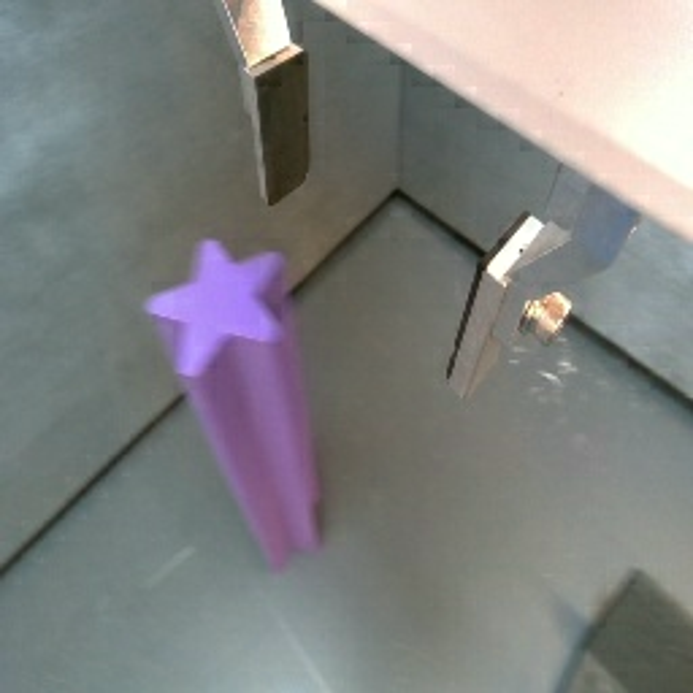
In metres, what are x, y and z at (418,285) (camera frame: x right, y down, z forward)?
(0.064, -0.038, 0.338)

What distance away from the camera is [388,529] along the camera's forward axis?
250 millimetres

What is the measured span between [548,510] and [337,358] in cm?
15.4

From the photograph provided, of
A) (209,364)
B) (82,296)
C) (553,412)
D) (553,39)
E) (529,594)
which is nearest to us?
(553,39)

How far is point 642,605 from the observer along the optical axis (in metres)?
0.196

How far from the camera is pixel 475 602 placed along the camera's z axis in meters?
0.229

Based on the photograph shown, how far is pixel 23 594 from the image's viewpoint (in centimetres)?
24.1

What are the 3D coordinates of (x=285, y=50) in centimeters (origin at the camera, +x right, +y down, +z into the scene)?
(-1.4, -6.2, 11.6)

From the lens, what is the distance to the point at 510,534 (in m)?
0.245

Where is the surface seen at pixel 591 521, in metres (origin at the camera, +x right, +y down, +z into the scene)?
(0.148, 0.076, 0.246)

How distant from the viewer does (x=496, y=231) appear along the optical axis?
13.31 inches

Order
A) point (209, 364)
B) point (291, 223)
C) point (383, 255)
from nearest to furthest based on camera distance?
point (209, 364) < point (291, 223) < point (383, 255)

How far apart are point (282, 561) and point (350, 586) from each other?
40 millimetres

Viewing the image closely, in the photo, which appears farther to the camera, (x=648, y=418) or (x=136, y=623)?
(x=648, y=418)

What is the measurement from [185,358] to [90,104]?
208 millimetres

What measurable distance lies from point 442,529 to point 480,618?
0.040 metres

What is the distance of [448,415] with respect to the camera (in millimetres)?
283

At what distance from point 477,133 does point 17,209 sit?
32.2 centimetres

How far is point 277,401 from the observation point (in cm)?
14.8

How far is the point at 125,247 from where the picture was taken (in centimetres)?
27.1

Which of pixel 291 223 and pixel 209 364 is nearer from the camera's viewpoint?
pixel 209 364

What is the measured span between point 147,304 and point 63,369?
57 mm

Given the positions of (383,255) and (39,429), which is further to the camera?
(383,255)
